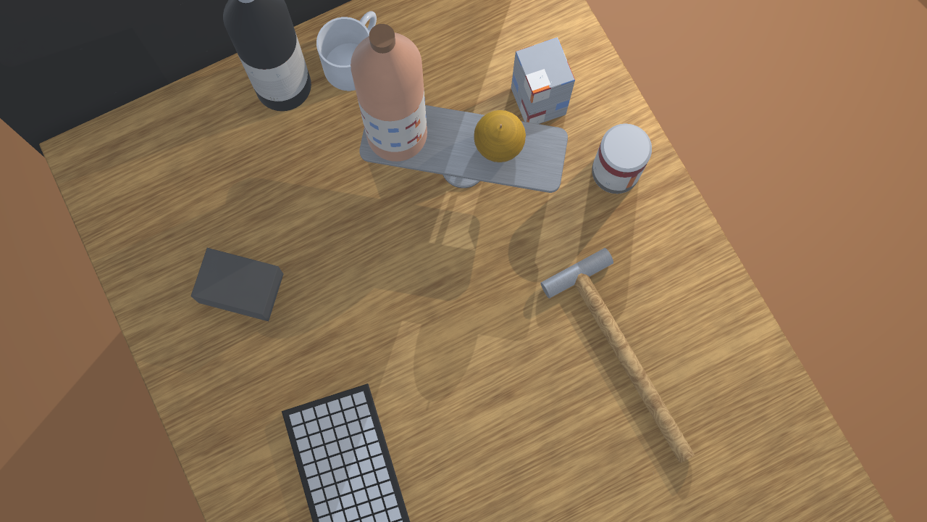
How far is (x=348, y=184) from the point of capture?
160.2 cm

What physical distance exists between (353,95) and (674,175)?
20.23 inches

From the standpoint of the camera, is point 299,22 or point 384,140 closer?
point 384,140

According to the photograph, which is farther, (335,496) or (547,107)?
(547,107)

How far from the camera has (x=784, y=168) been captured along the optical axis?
8.316 feet

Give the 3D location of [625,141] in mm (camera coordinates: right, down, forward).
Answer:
(233, -172, 1505)

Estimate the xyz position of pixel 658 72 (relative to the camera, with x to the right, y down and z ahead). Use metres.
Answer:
(0.484, -0.466, 2.593)

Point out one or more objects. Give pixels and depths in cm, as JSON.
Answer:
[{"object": "bottle", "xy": [390, 93], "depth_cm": 127.4}, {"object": "hammer", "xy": [618, 343], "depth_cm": 152.0}]

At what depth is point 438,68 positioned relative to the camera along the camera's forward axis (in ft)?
5.413

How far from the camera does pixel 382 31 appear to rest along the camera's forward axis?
1.213m

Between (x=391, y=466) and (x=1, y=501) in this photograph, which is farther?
(x=1, y=501)

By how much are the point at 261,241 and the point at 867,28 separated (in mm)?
1774

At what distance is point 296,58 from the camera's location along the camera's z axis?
4.955ft

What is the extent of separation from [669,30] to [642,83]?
163mm

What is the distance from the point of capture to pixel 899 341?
2.433 metres

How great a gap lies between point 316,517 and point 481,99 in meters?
0.677

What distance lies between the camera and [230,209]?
1.591m

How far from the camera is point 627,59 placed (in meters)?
2.602
